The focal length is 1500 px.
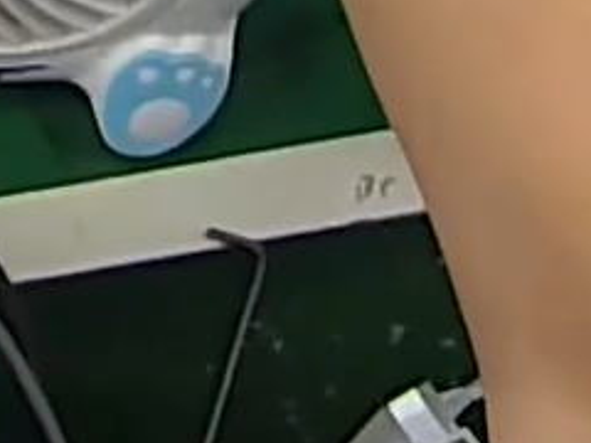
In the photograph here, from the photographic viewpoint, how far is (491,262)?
31.6 centimetres

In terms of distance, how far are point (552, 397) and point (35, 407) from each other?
0.278 metres

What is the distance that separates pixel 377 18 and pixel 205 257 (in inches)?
12.30

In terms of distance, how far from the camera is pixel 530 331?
0.316 m

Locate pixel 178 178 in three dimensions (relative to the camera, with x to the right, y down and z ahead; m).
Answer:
(-0.052, -0.019, 0.662)

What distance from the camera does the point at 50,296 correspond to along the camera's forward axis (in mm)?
620

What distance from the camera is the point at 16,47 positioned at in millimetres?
581

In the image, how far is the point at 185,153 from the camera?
24.47 inches

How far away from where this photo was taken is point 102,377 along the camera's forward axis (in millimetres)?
596

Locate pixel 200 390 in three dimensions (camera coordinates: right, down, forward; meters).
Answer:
(-0.037, 0.065, 0.580)

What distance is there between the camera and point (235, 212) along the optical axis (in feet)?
2.050

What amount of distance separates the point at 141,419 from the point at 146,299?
0.170 ft

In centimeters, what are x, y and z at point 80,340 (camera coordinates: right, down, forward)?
(-8.8, 4.9, 60.6)

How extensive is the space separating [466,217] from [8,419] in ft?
0.938

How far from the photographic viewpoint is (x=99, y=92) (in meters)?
0.598

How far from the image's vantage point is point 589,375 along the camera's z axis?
1.008ft
